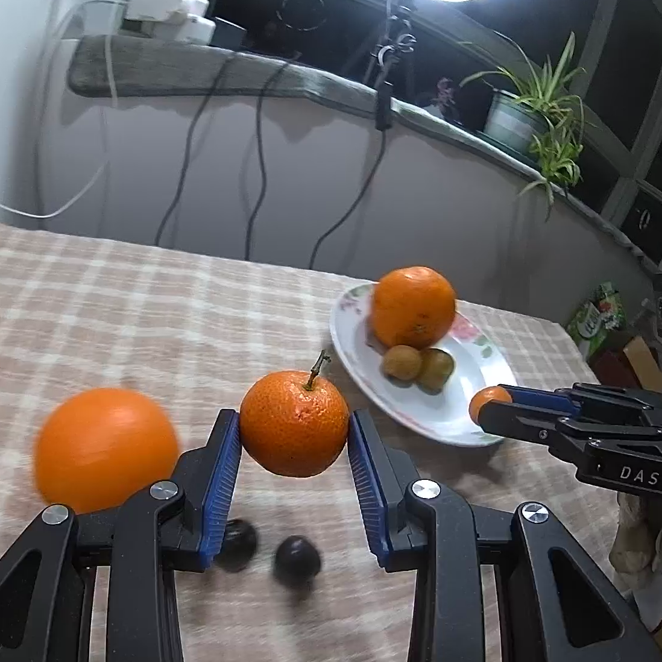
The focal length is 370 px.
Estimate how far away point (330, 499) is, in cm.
19.9
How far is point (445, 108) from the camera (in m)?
1.018
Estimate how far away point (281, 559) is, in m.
0.150
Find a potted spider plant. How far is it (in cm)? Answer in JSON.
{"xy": [538, 104], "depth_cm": 46.7}
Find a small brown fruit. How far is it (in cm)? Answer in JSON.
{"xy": [400, 362], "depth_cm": 27.4}
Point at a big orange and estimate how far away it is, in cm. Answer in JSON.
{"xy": [102, 444], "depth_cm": 12.7}
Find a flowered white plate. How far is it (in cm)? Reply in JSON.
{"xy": [441, 417], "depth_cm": 26.8}
